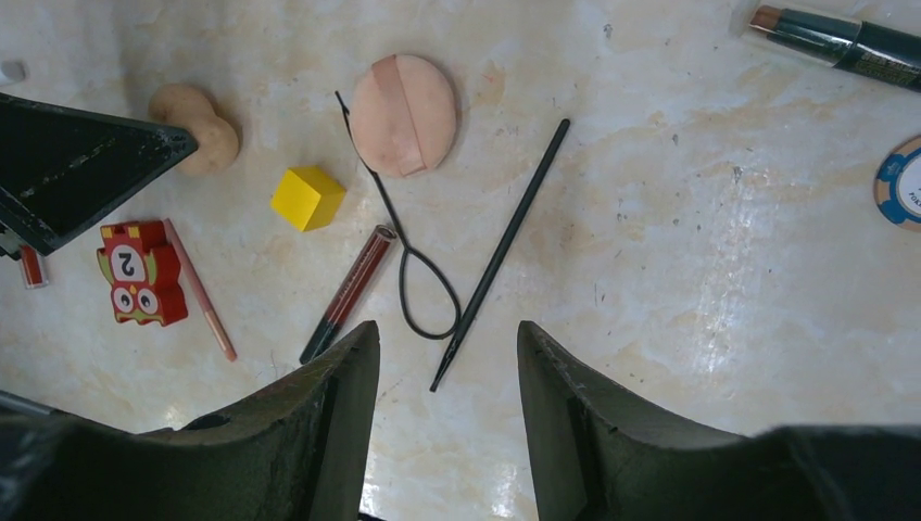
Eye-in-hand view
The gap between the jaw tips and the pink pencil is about 240 mm.
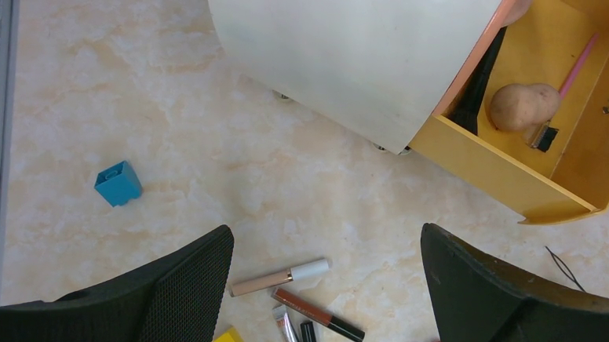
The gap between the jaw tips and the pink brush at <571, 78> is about 292 mm.
